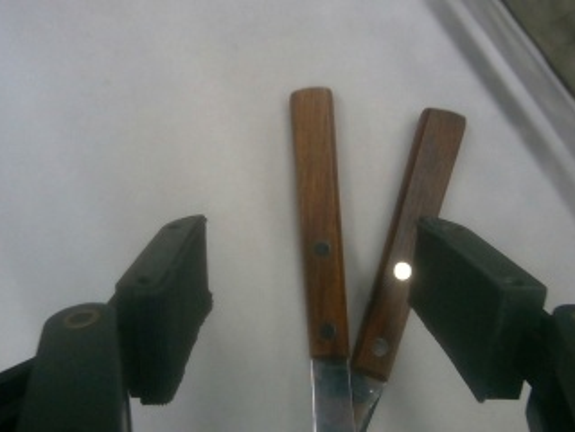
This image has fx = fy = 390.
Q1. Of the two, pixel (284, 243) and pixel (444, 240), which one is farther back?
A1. pixel (284, 243)

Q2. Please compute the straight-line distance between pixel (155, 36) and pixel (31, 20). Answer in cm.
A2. 5.9cm

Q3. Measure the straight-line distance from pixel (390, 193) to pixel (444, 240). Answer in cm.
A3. 6.3cm

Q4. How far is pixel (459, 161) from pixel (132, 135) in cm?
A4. 13.0cm

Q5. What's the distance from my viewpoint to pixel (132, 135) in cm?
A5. 15.8cm

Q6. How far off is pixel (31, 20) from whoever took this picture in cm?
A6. 16.9cm

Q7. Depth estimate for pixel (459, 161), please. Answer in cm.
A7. 15.1cm

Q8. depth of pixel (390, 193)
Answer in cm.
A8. 15.0cm

